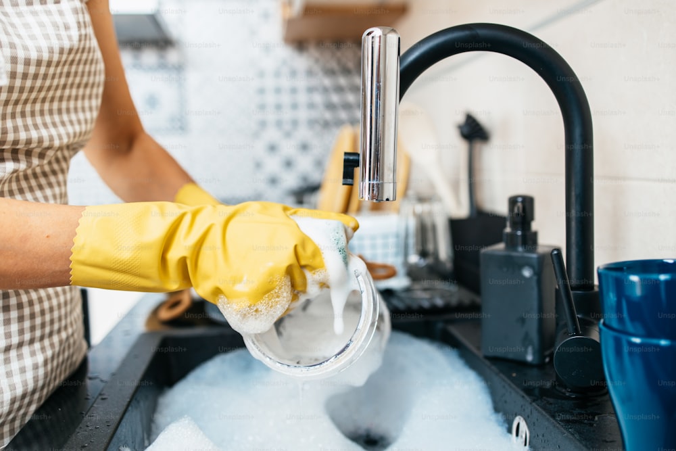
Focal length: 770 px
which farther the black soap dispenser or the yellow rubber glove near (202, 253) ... black soap dispenser
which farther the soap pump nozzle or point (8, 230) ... soap pump nozzle
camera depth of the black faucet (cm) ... 73
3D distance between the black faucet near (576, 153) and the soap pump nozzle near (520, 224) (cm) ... 11
